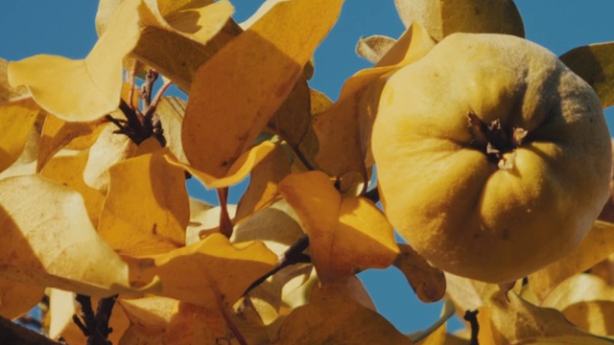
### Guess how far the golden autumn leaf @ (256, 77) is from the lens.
0.549 meters

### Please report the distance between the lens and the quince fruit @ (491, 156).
0.536 meters

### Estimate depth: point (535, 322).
0.599 meters

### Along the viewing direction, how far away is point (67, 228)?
0.487 meters

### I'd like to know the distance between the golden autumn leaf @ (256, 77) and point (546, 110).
0.094 meters

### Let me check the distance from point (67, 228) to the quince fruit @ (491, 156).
0.133 meters

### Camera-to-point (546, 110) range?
0.545 meters

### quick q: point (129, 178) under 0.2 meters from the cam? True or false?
false

